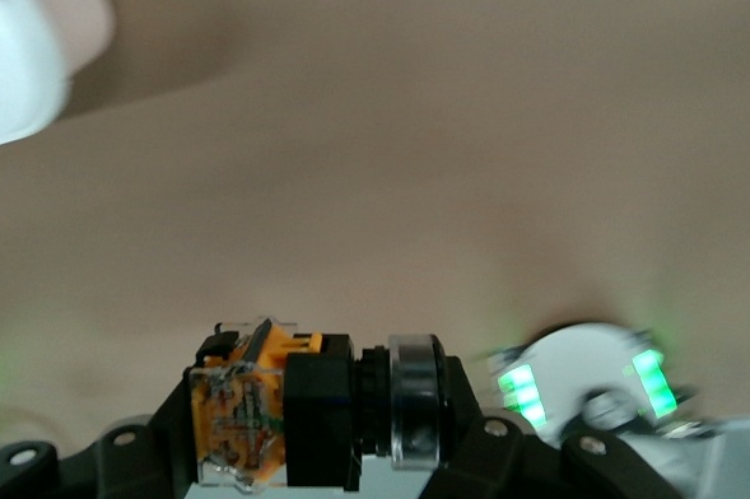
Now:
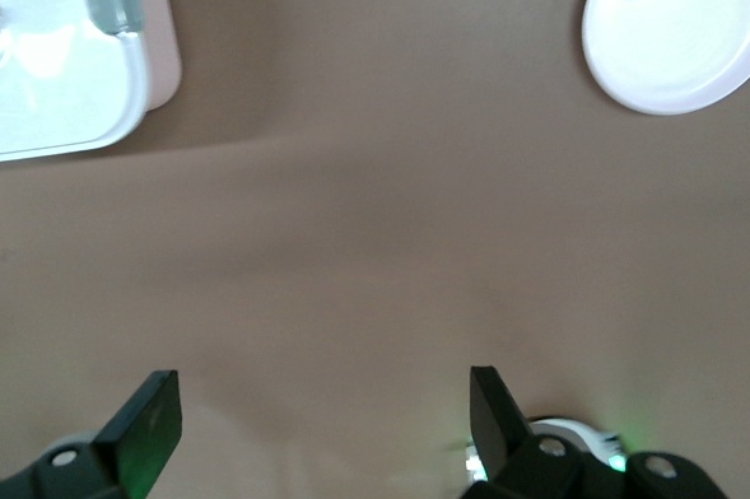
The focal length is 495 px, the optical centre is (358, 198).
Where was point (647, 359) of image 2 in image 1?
[681, 256]
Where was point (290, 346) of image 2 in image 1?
[302, 288]
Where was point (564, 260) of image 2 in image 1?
[590, 167]
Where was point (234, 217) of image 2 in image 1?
[214, 168]
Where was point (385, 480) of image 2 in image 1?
hidden
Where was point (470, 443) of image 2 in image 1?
[492, 354]
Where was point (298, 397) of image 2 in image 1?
[319, 332]
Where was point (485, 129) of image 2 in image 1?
[489, 29]
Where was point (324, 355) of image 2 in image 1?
[338, 292]
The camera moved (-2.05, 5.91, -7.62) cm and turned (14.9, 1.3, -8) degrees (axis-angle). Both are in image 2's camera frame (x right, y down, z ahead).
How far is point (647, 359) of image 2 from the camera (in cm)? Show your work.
Same point in image 1: (681, 256)
Lens distortion: small
Without the rotation = (681, 256) rotated by (-14.9, -1.3, 8) degrees = (669, 440)
Disparity in y = 440 - 359 = 81 px
Pixels from centre = 440 - 198 = 242 px
Depth = (focal length * move down - pixels from centre * move ahead) / disparity = (495 * 5.91 - 242 * (-7.62)) / 81 = (2925.45 - (-1844.04)) / 81 = 4769.49 / 81 = 58.9 cm
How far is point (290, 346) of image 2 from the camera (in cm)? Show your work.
Same point in image 1: (302, 288)
Lens distortion: small
Without the rotation = (302, 288) rotated by (-14.9, -1.3, 8) degrees = (263, 420)
Disparity in y = 420 - 346 = 74 px
Pixels from centre = 420 - 198 = 222 px
Depth = (focal length * move down - pixels from centre * move ahead) / disparity = (495 * 5.91 - 222 * (-7.62)) / 74 = (2925.45 - (-1691.64)) / 74 = 4617.09 / 74 = 62.4 cm
